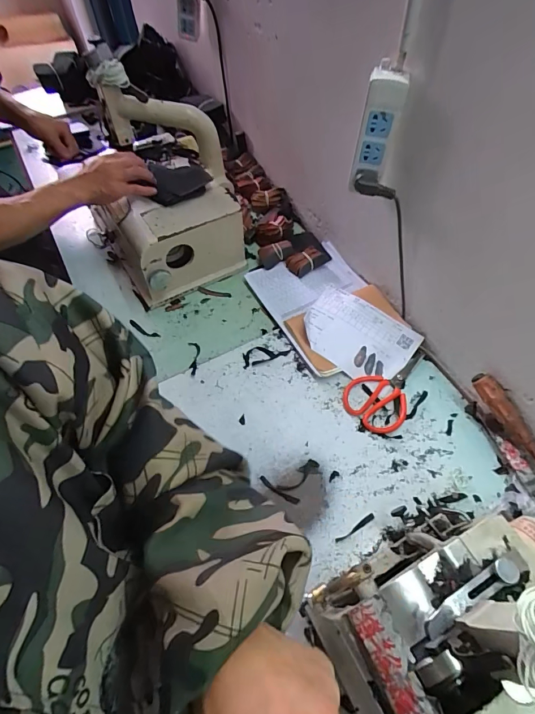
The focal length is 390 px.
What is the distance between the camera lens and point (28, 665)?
197 millimetres

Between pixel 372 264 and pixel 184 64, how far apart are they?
77.4cm

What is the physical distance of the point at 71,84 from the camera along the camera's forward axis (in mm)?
1077

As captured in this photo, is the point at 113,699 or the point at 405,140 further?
the point at 405,140

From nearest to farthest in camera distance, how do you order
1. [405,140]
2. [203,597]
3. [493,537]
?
[203,597] < [493,537] < [405,140]

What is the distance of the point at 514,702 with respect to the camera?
1.155 feet

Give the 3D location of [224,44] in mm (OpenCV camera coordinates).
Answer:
(-93, -677, 837)

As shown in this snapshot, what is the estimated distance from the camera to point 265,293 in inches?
31.71

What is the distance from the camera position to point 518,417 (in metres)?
0.592

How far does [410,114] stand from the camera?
1.713ft

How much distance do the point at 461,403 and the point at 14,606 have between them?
667 mm

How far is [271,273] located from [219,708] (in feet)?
2.362

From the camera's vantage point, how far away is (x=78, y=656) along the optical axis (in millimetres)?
223

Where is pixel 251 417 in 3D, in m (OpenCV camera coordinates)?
(-0.026, 0.104, 0.656)

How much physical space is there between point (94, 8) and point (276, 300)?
2.261 m

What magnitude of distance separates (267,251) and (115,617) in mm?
711

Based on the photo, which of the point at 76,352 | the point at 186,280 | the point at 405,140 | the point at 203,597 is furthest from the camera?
the point at 186,280

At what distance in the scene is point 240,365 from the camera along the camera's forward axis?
0.708 m

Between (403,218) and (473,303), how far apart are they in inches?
7.33

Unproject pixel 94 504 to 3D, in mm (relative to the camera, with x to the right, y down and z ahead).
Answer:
(-129, 110, 286)

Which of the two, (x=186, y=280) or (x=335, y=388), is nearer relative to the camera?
(x=335, y=388)

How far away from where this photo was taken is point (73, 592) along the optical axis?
0.233m

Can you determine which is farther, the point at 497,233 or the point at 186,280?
the point at 186,280
